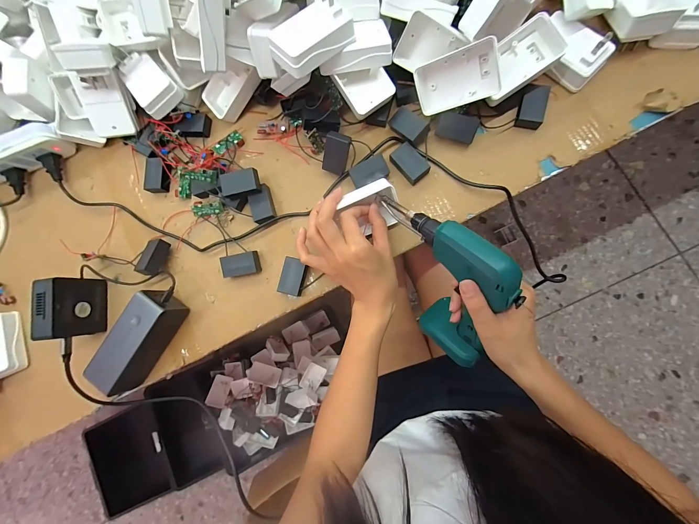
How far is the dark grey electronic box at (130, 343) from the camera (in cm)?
39.1
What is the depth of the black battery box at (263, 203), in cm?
41.0
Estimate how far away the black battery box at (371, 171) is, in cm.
39.3
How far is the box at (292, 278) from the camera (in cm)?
39.0
